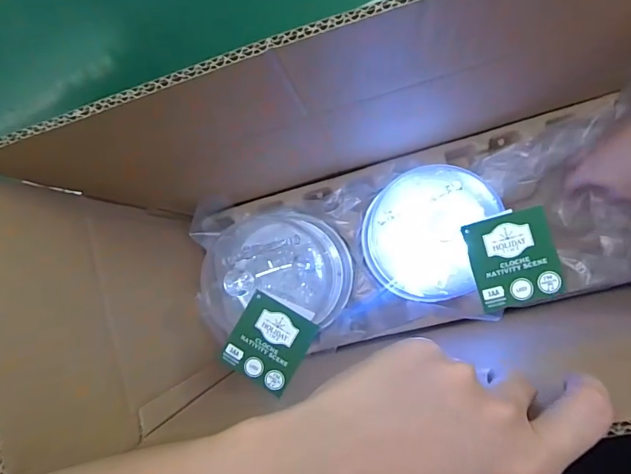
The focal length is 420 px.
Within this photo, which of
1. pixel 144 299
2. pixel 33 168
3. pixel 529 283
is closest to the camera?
pixel 33 168

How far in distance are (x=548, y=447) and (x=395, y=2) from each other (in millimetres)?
200

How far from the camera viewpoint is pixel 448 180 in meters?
0.477

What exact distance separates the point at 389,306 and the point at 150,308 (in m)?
0.271

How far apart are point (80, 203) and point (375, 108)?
35.7 centimetres

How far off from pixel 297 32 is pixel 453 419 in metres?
0.185

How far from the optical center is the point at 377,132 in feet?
1.783

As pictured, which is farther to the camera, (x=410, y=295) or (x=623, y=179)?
(x=410, y=295)

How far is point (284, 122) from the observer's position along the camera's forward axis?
50.8 centimetres

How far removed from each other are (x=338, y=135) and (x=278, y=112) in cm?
8.4

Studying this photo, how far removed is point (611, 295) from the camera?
405mm

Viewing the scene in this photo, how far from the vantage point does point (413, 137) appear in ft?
1.777

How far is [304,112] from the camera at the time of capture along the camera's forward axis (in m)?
0.512

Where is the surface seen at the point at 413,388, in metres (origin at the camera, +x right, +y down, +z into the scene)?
(0.039, 0.060, 0.166)

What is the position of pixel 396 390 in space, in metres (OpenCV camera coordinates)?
(0.032, 0.061, 0.166)

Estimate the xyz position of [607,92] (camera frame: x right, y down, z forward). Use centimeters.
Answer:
(29.8, -14.7, 42.5)

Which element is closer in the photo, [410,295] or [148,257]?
[148,257]

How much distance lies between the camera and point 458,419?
0.157m

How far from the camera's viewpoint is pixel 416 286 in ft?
1.670

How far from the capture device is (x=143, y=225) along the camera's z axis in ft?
1.361

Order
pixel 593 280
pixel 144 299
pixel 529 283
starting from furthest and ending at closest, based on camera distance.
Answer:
pixel 593 280
pixel 144 299
pixel 529 283

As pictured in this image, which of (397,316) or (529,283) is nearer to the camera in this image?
(529,283)

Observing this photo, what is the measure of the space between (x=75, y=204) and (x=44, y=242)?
1.71 inches
